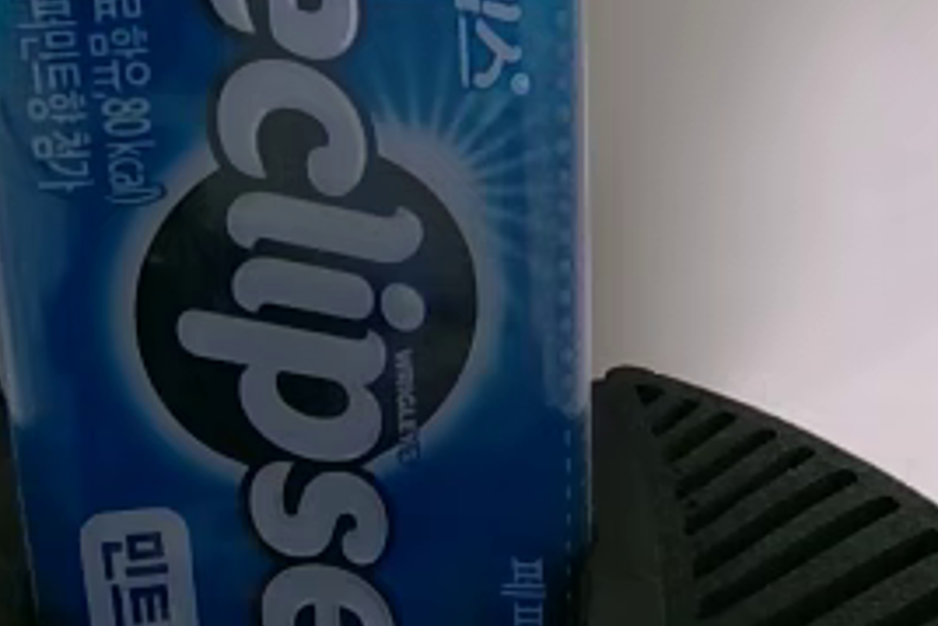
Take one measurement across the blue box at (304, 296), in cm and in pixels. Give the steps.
Physical size ≈ 3.6 cm
Opposite edges: (2, 303), (583, 291)
Apparent size = √((583 - 2)² + (303 - 291)²) = 581 px
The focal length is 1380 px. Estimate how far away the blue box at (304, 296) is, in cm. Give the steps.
Distance from the camera = focal length × physical size / apparent size = 1380 × 3.6 / 581 = 8.6 cm
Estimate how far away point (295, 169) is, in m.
0.082
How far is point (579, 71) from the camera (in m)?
0.084
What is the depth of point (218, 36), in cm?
7.9
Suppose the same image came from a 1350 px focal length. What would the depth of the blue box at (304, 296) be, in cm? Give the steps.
Distance from the camera = focal length × physical size / apparent size = 1350 × 3.6 / 581 = 8.4 cm
